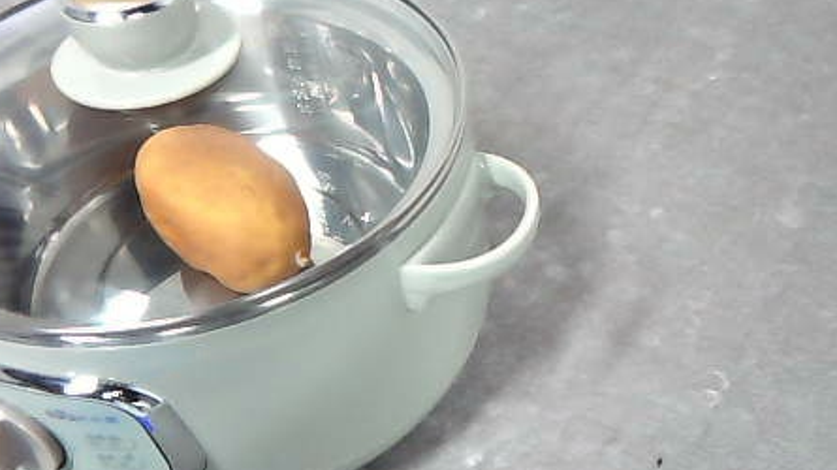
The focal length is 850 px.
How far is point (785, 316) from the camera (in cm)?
44.3
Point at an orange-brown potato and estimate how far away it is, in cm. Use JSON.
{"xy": [222, 207], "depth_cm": 36.1}
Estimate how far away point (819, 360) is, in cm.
42.6
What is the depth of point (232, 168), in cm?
36.6
